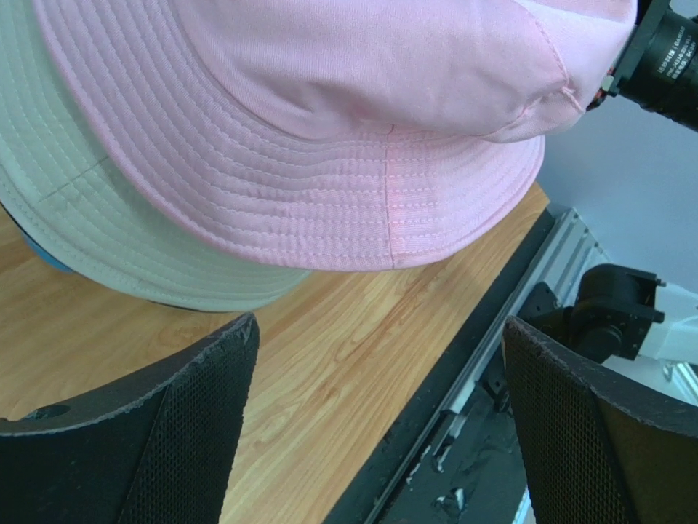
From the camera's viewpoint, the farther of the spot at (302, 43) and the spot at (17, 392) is the spot at (17, 392).
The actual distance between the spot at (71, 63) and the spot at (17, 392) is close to 7.9 inches.
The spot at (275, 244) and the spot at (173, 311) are 7.0 inches apart.
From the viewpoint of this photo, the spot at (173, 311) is 13.3 inches away.
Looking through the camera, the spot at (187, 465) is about 3.9 inches away.
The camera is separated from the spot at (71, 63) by 6.5 inches.
